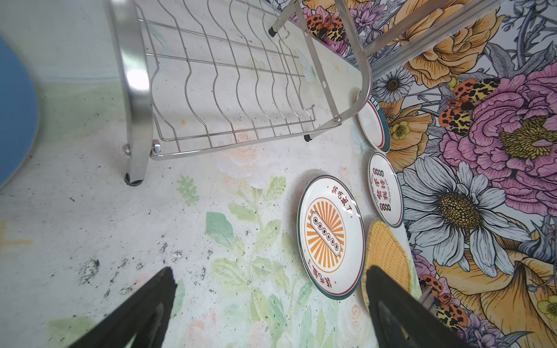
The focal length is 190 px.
The estimated depth of point [98, 79] from the camera is 208 mm.
The z-distance from the camera to point [257, 76] is 359 mm.
Point [321, 267] appears at a camera distance of 344 mm.
